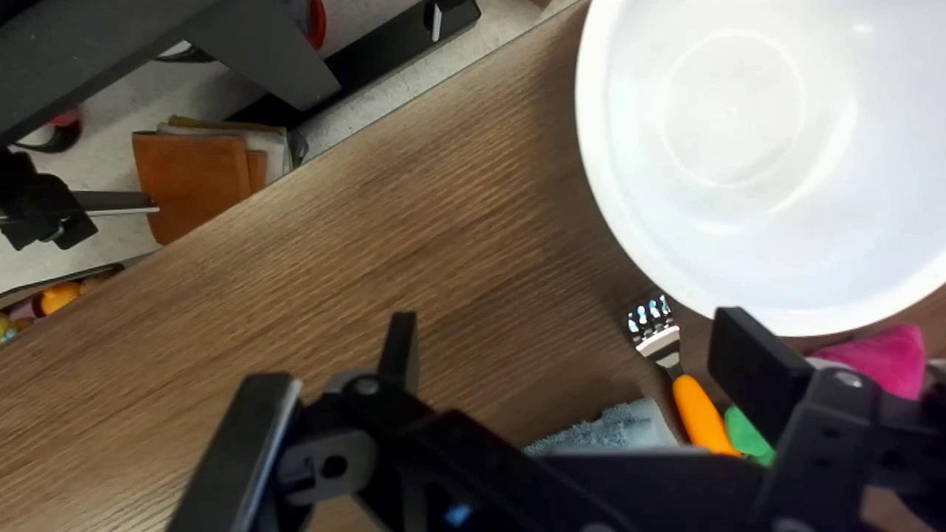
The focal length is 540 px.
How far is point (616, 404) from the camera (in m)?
0.321
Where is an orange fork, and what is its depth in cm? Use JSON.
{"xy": [692, 400], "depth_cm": 31.1}
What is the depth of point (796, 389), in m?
0.123
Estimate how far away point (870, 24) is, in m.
0.267
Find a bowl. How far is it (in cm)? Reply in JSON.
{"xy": [738, 111], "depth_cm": 29.0}
